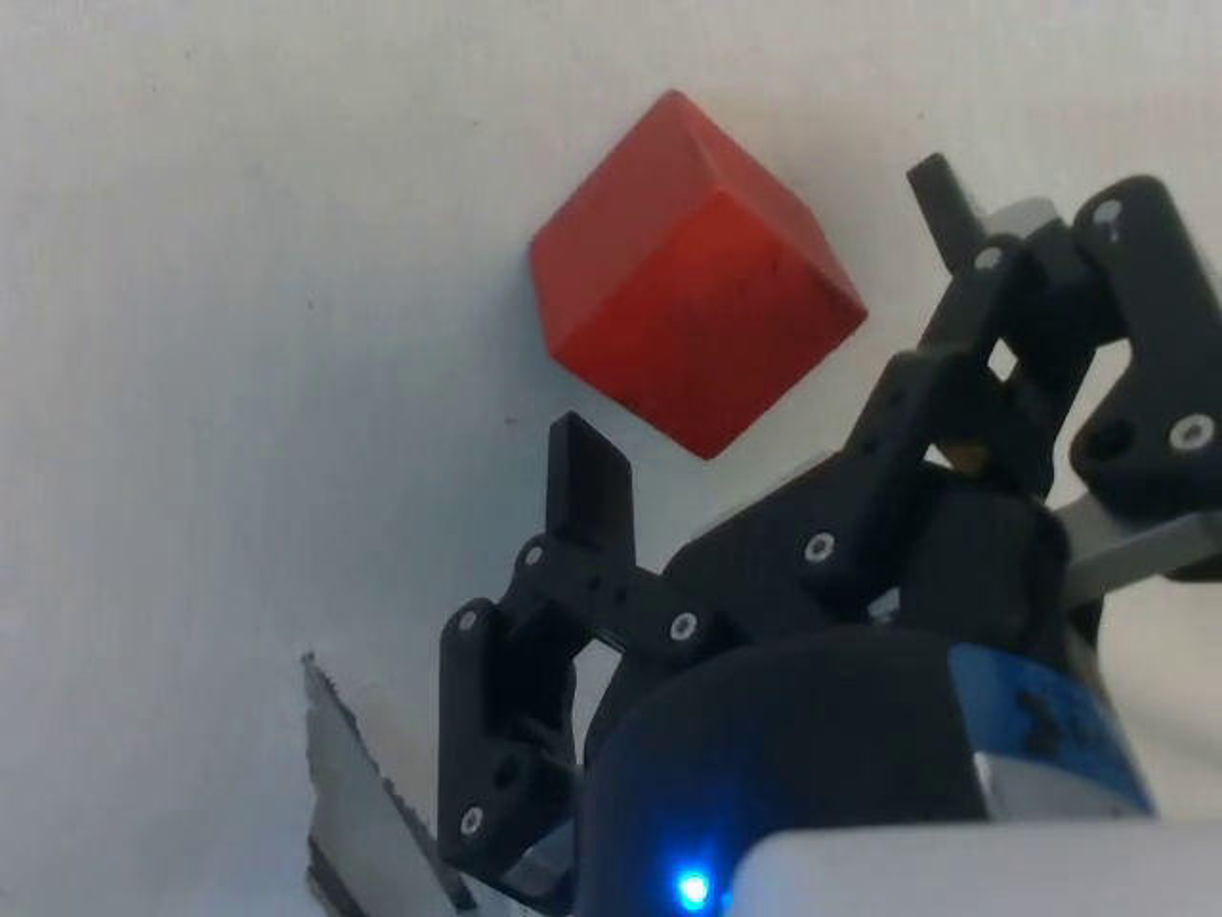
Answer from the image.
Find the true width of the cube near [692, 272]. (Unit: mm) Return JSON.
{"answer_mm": 66}
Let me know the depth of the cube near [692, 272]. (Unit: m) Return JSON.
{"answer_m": 0.228}
